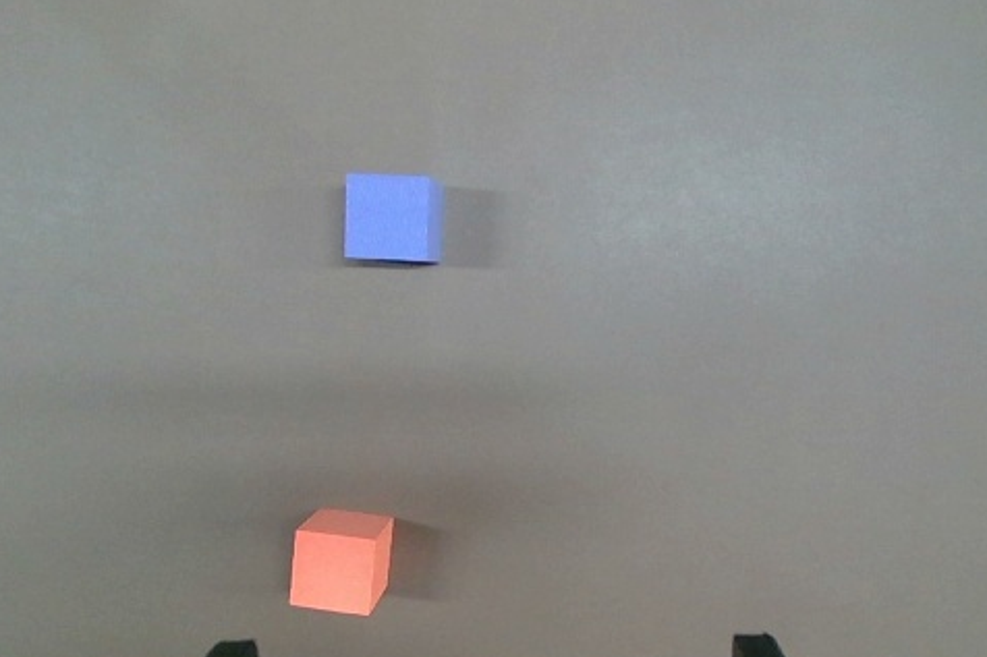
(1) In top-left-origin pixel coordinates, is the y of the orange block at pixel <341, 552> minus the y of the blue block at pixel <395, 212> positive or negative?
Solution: Positive.
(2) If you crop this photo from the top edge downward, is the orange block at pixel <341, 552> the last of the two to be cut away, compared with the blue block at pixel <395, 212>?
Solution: Yes.
